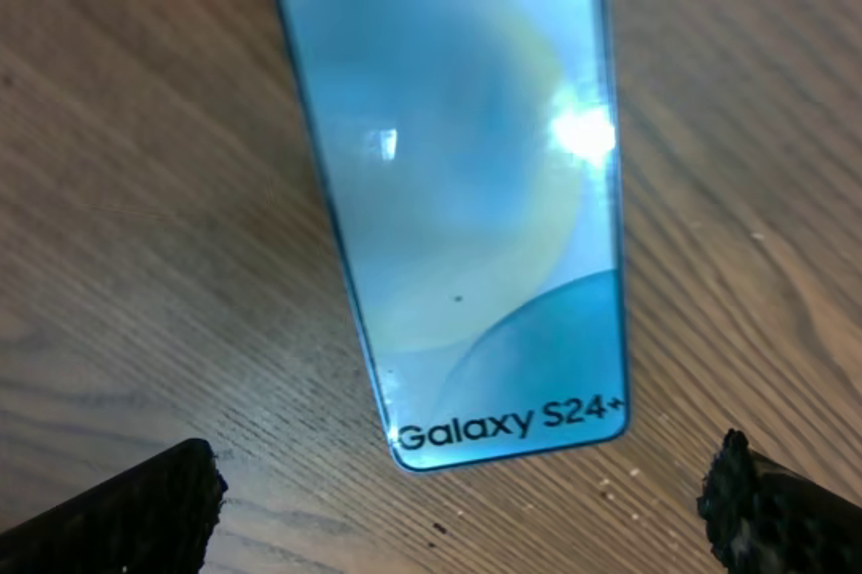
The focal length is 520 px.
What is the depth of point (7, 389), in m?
0.153
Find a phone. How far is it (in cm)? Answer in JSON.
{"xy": [458, 102], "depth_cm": 12.7}
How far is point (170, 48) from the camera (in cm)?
12.7
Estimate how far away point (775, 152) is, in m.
0.144
